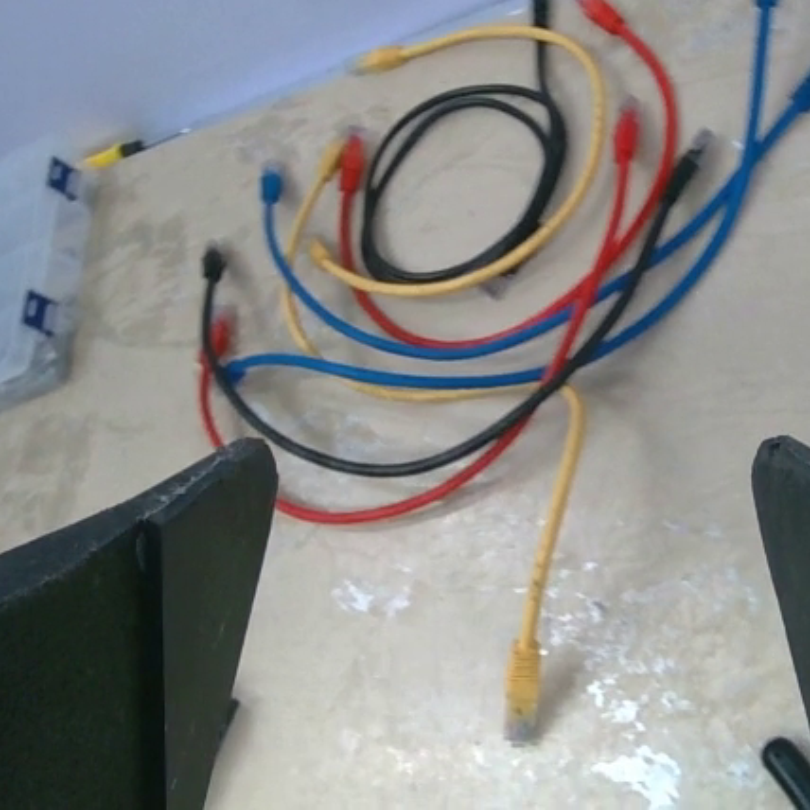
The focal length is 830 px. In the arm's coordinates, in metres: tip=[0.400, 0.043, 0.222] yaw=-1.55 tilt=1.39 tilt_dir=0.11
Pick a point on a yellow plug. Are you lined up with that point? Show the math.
Yellow plug: at (527, 650)
Where the gripper would land, going straight down: (764, 695)
Error right in the picture: about -0.082 m
Error up in the picture: about 0.019 m
Picture right, in the arm's axes = (cos(yaw), sin(yaw)) = (cos(-1.55), sin(-1.55)) = (0.021, -1.000)
Picture up, in the arm's axes = (-sin(yaw), cos(yaw)) = (1.000, 0.021)
Move = error right * picture right + error up * picture up = -0.082 * (0.021, -1.000) + 0.019 * (1.000, 0.021) = (0.017, 0.082) m
Goal = tip + move = (0.400, 0.043) + (0.017, 0.082) = (0.417, 0.125) m
Length of the move = sqrt(0.017^2 + 0.082^2) = 0.084 m
Lined up (within 0.02 m)? 0.084 >= 0.02, so no
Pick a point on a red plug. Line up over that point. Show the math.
Red plug: at (627, 129)
Where the gripper would land, going straight down: (764, 695)
Error right in the picture: about -0.016 m
Error up in the picture: about 0.254 m
Picture right, in the arm's axes = (cos(yaw), sin(yaw)) = (cos(-1.55), sin(-1.55)) = (0.021, -1.000)
Picture up, in the arm's axes = (-sin(yaw), cos(yaw)) = (1.000, 0.021)
Move = error right * picture right + error up * picture up = -0.016 * (0.021, -1.000) + 0.254 * (1.000, 0.021) = (0.254, 0.021) m
Goal = tip + move = (0.400, 0.043) + (0.254, 0.021) = (0.654, 0.064) m
Length of the move = sqrt(0.254^2 + 0.021^2) = 0.255 m
Lined up before the move (within 0.02 m)? 0.255 >= 0.02, so no
